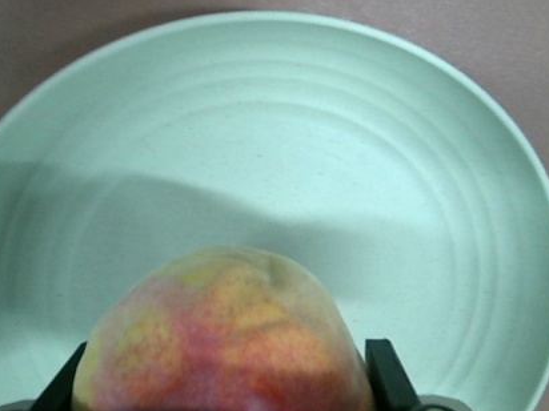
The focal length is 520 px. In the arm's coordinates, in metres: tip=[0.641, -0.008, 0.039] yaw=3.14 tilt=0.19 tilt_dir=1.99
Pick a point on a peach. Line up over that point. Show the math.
Peach: at (231, 349)
Spot straight below the gripper: (234, 300)
Error right in the picture ≈ -0.001 m
Error up in the picture ≈ 0.037 m, ignoring height (the point only appears below the landing spot because of the viewpoint)
Picture right, in the arm's axes = (cos(yaw), sin(yaw)) = (cos(3.14), sin(3.14)) = (-1.000, 0.002)
Picture up, in the arm's axes = (-sin(yaw), cos(yaw)) = (-0.002, -1.000)
Move = error right × picture right + error up × picture up = -0.001 × (-1.000, 0.002) + 0.037 × (-0.002, -1.000) = (0.001, -0.037) m
Target = tip + move = (0.641, -0.008) + (0.001, -0.037) = (0.642, -0.045) m
Distance to move = √(0.001² + (-0.037)²) = 0.037 m
Lined up already (within 0.02 m)? 0.037 ≥ 0.02, so no
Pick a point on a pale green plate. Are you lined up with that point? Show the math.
Pale green plate: at (313, 138)
Spot straight below the gripper: (234, 300)
Error right in the picture ≈ 0.029 m
Error up in the picture ≈ 0.063 m
Picture right, in the arm's axes = (cos(yaw), sin(yaw)) = (cos(3.14), sin(3.14)) = (-1.000, 0.002)
Picture up, in the arm's axes = (-sin(yaw), cos(yaw)) = (-0.002, -1.000)
Move = error right × picture right + error up × picture up = 0.029 × (-1.000, 0.002) + 0.063 × (-0.002, -1.000) = (-0.029, -0.063) m
Target = tip + move = (0.641, -0.008) + (-0.029, -0.063) = (0.612, -0.071) m
Distance to move = √((-0.029)² + (-0.063)²) = 0.069 m
Lined up (within 0.02 m)? 0.069 ≥ 0.02, so no
